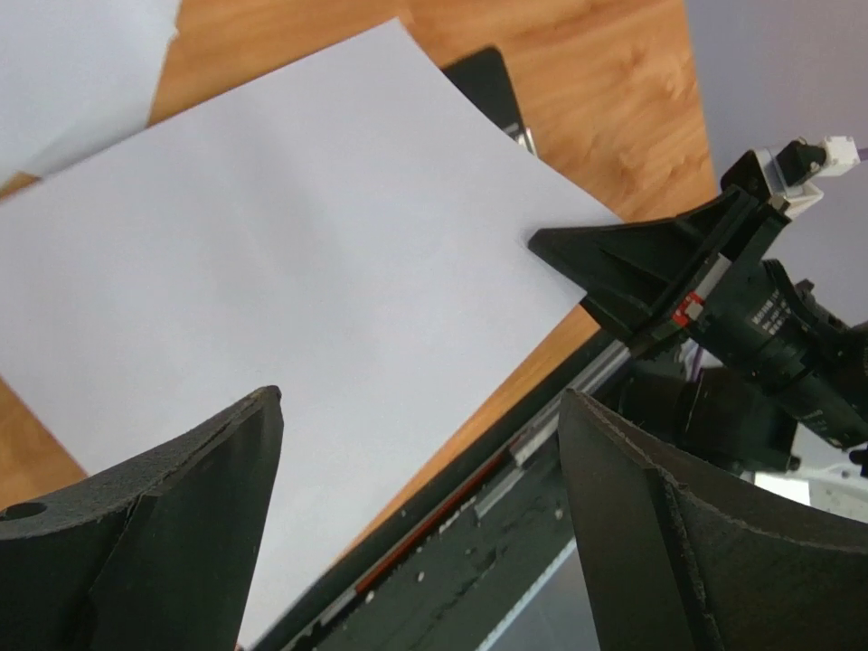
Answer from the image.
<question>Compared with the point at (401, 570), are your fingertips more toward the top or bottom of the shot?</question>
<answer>Top</answer>
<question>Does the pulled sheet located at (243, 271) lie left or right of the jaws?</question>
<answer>Left</answer>
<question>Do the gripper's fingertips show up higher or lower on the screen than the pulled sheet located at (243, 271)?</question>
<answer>Lower</answer>
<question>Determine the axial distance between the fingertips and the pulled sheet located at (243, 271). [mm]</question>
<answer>Around 156 mm</answer>
